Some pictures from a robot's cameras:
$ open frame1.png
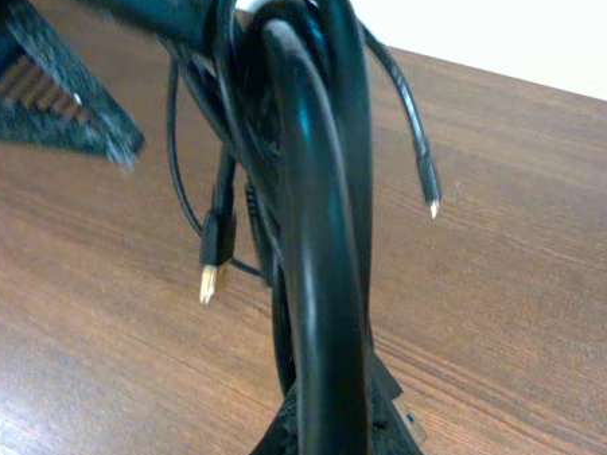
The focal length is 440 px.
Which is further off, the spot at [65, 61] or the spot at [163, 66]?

the spot at [163, 66]

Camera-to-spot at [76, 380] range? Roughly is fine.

17in

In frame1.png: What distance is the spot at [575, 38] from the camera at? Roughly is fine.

19in

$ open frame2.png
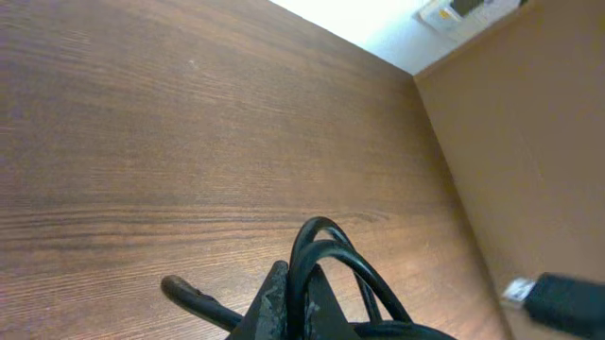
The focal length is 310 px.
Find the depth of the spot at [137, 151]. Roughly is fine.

12in

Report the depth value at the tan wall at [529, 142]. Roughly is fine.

28in

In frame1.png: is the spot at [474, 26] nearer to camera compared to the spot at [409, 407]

no

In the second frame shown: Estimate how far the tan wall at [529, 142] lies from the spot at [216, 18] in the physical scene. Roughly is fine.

29in

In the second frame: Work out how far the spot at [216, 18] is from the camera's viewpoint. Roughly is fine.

18in

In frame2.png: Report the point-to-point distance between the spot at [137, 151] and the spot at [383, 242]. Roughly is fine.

15in

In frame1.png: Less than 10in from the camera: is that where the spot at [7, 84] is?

yes

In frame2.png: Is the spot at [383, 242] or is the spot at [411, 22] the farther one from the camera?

the spot at [411, 22]

